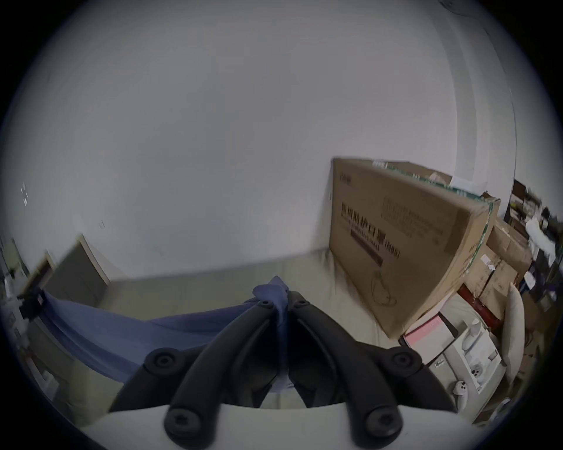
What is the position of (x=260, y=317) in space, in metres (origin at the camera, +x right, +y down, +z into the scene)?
(-0.011, 0.048, 0.078)

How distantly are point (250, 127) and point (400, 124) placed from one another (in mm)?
772

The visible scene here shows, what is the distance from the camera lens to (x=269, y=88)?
1.603ft

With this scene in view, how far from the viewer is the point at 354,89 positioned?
1.725ft

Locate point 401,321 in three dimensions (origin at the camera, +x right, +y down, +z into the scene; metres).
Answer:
(0.372, 0.297, 0.368)

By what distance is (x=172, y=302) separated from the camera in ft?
1.96

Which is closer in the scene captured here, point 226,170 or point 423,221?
point 423,221

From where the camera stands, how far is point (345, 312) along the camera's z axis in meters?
0.54

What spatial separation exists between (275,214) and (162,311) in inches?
27.11

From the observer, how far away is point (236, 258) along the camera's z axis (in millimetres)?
815

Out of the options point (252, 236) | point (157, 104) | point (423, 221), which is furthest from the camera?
point (252, 236)

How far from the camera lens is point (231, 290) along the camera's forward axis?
67.5cm

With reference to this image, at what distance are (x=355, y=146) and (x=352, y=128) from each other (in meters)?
0.09

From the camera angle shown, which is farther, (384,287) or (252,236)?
(252,236)

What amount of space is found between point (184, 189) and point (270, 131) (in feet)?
1.37

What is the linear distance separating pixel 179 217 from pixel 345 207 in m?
0.73

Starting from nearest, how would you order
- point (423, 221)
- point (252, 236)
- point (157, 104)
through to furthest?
1. point (423, 221)
2. point (157, 104)
3. point (252, 236)

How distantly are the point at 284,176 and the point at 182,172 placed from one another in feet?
1.40

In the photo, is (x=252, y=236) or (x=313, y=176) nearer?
(x=313, y=176)

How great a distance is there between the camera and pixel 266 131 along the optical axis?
57.4cm

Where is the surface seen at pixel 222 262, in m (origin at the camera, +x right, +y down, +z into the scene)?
(-0.303, 0.193, 0.807)

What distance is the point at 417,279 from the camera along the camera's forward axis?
323 millimetres

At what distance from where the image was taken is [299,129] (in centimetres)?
59.4
